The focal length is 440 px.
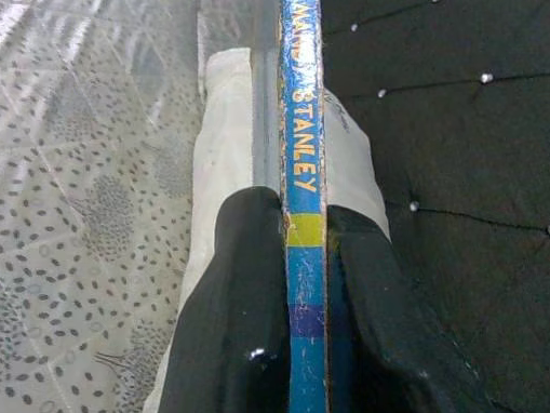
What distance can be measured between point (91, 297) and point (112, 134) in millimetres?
222

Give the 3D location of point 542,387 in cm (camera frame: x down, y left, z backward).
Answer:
(20.8, -30.8, -51.8)

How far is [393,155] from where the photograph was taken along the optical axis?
0.821m

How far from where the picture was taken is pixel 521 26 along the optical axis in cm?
74.8

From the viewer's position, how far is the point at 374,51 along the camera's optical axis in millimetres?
982

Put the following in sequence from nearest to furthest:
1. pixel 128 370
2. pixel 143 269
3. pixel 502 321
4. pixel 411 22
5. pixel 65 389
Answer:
pixel 65 389 < pixel 128 370 < pixel 143 269 < pixel 502 321 < pixel 411 22

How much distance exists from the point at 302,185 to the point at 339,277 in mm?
21

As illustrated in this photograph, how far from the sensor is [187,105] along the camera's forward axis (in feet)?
2.346

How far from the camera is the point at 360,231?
3.17 inches

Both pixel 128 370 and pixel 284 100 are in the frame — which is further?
pixel 128 370

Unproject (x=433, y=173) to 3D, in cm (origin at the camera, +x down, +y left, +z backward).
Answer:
(-5.6, -26.8, -74.5)

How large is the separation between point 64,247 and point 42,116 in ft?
0.522

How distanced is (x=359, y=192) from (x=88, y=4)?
48.4 centimetres

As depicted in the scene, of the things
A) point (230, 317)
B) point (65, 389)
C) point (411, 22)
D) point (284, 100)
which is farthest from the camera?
point (411, 22)

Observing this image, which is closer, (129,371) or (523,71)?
(129,371)

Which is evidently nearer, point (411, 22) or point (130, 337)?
point (130, 337)

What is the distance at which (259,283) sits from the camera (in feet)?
0.218

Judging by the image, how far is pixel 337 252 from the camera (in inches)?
2.98

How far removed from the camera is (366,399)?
0.203 feet

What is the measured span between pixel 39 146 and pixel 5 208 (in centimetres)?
8.8

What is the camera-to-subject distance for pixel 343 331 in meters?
0.068

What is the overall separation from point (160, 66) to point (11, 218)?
38.8 centimetres

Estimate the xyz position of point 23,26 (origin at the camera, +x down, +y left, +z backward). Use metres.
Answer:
(-0.220, 0.308, -0.523)
